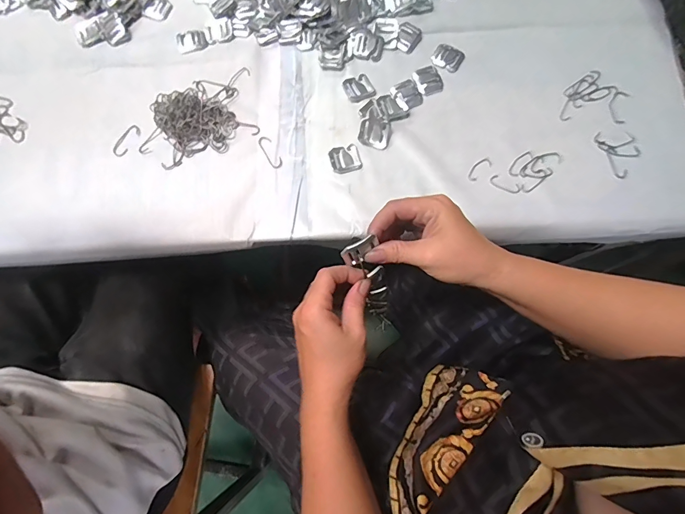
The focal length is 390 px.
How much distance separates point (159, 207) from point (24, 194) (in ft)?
0.54

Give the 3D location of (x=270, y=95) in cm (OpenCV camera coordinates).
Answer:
(-8.7, -19.6, 47.8)

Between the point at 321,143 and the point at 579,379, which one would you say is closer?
the point at 579,379

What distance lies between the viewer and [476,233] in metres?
0.34

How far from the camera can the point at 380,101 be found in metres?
0.47

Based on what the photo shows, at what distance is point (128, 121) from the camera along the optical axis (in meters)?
0.48

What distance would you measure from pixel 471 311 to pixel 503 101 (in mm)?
259

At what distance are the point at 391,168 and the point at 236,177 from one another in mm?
181

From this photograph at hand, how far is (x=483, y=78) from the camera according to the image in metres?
0.48

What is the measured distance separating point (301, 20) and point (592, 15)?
0.36 meters

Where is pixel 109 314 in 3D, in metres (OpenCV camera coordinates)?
(-0.305, 0.075, 0.516)

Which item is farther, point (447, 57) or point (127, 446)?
point (447, 57)

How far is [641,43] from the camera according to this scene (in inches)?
18.85

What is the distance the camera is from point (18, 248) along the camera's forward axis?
0.45m

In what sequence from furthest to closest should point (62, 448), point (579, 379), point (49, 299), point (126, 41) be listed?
point (49, 299)
point (126, 41)
point (62, 448)
point (579, 379)

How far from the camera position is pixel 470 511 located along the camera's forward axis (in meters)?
0.26

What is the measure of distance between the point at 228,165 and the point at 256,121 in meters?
0.06

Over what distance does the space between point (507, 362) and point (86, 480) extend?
17.76 inches

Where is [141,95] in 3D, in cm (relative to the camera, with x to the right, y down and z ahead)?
(-24.8, -20.0, 48.8)

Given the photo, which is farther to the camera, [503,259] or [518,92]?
[518,92]

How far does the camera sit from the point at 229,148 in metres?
0.47

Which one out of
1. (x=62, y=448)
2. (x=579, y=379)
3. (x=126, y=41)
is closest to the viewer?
(x=579, y=379)

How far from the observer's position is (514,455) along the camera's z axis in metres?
0.26
